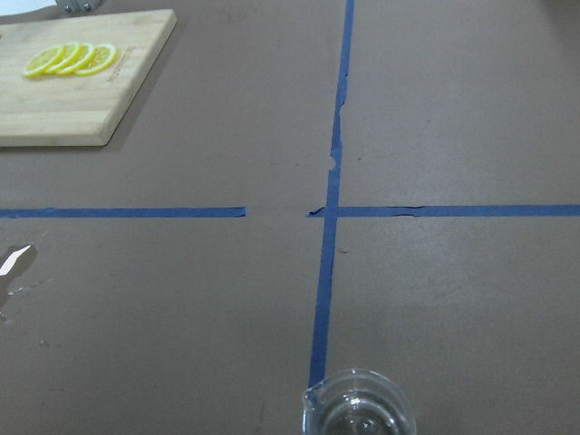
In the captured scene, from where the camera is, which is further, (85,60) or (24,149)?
(85,60)

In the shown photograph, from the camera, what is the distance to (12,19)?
0.65 metres

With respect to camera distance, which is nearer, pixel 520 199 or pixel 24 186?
pixel 520 199

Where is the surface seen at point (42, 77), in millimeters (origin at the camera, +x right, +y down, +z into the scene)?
(-300, -167, 504)

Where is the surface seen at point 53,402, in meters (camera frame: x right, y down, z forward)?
(-0.160, 0.125, 0.280)

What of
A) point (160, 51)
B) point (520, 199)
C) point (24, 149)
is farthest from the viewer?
point (160, 51)

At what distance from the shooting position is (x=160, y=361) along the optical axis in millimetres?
286

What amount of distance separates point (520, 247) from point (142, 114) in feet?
1.27

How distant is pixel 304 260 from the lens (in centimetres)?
31.6

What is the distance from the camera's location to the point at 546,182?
12.71 inches

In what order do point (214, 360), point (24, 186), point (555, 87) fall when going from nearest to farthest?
1. point (214, 360)
2. point (555, 87)
3. point (24, 186)

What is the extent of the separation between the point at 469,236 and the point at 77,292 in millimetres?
304

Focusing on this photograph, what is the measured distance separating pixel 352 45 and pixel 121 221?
31.2 centimetres

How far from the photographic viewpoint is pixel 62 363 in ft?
0.97

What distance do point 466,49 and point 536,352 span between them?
1.040ft

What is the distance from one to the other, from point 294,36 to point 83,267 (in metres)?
0.35

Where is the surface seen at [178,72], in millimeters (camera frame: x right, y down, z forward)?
(-134, -169, 496)

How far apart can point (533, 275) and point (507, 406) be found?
0.296ft

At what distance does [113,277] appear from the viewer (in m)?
0.33

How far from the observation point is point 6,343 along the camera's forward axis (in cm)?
31.3

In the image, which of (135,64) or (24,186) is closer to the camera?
(24,186)

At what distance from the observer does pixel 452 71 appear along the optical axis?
0.42 metres

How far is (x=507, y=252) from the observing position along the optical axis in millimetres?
294
